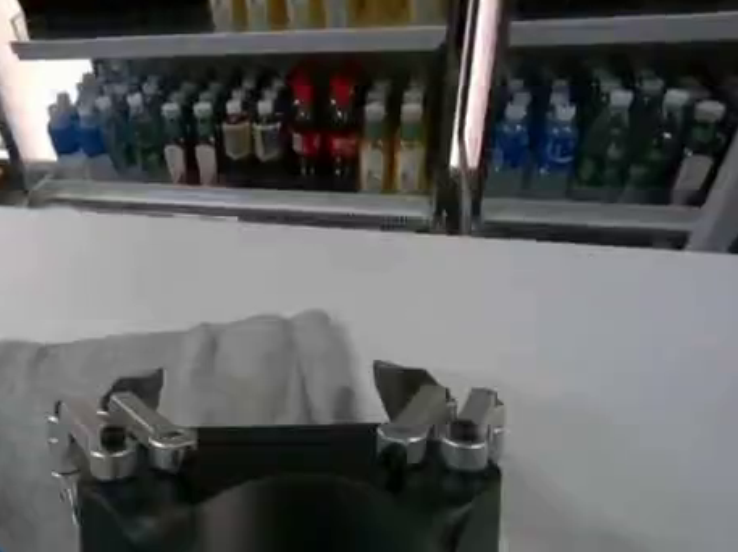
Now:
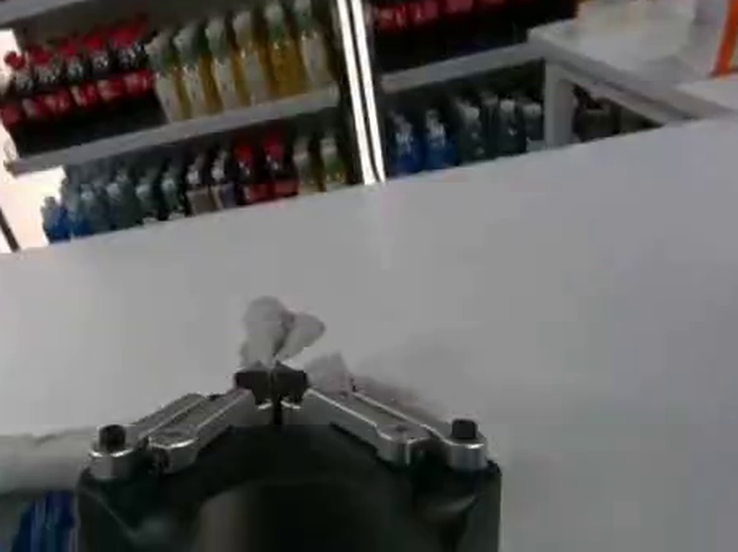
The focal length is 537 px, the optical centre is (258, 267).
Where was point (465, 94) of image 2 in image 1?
[616, 65]
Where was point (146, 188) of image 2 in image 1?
[175, 107]
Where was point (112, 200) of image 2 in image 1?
[132, 114]
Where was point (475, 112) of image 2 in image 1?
[626, 97]
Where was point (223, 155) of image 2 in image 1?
[277, 86]
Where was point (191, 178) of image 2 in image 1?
[231, 106]
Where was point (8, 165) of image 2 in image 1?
[15, 44]
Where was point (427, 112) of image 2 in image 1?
[555, 81]
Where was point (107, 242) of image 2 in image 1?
[18, 229]
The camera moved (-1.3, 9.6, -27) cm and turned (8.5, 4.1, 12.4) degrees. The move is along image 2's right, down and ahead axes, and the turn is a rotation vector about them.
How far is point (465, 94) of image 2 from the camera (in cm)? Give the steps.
In image 1: (616, 65)
Lens distortion: small
Without the rotation = (616, 65) rotated by (-8.5, -4.1, -12.4) degrees = (509, 97)
Shift in x = 509 - 465 = 44 px
Pixels from centre = 509 - 258 = 251 px
Depth = (focal length × move right - pixels from centre × move ahead) / shift = (537 × (-1.3) - 251 × (-27)) / 44 = (-698.1 - (-6777)) / 44 = 6078.9 / 44 = 138.2 cm
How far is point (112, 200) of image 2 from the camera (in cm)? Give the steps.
In image 1: (132, 114)
Lens distortion: small
Without the rotation = (132, 114) rotated by (-8.5, -4.1, -12.4) degrees = (73, 229)
Shift in x = 73 - 112 = -39 px
Pixels from centre = 73 - 258 = -185 px
Depth = (focal length × move right - pixels from centre × move ahead) / shift = (537 × (-1.3) - (-185) × (-27)) / (-39) = (-698.1 - 4995) / (-39) = -5693.1 / (-39) = 146.0 cm
